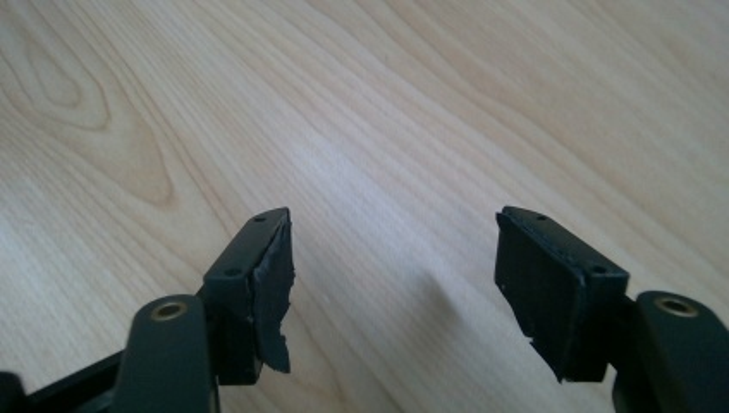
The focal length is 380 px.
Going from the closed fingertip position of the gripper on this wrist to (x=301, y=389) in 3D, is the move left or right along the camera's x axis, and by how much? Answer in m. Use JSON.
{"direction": "left", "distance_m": 0.027}

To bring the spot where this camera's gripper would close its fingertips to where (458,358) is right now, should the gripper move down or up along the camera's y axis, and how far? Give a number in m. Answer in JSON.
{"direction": "down", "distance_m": 0.042}

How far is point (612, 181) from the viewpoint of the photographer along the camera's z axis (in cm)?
15.4

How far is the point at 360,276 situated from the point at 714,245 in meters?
0.145

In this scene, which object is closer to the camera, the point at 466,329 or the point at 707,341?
the point at 707,341

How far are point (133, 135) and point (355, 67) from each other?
0.088 meters

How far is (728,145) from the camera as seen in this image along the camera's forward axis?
172mm

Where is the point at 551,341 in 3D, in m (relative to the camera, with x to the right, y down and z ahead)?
(0.038, 0.027, 0.075)

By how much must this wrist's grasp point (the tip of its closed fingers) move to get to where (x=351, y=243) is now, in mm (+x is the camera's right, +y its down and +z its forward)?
(-13, 6, 15)

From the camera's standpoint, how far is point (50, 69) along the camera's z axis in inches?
5.35

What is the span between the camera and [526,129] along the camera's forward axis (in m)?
0.158

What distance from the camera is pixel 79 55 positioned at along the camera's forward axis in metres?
0.140

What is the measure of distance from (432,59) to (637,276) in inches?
4.69

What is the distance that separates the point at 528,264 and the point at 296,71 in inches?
4.54

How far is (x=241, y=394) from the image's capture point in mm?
105

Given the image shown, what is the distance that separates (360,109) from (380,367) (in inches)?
3.73

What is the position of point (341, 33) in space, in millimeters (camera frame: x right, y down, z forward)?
(-10, -76, 163)

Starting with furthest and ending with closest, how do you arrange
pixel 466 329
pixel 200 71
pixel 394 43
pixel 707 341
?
pixel 394 43
pixel 200 71
pixel 466 329
pixel 707 341

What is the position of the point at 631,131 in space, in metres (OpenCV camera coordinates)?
(0.120, -0.034, 0.166)

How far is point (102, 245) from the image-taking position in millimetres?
116

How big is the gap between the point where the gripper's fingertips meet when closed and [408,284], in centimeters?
2.4

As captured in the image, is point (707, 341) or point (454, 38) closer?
point (707, 341)

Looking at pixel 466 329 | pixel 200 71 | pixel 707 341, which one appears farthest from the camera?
pixel 200 71

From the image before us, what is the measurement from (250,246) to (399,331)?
63 mm

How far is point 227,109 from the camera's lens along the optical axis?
5.52 inches

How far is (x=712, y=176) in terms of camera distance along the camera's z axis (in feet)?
0.536

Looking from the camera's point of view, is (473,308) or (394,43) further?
(394,43)
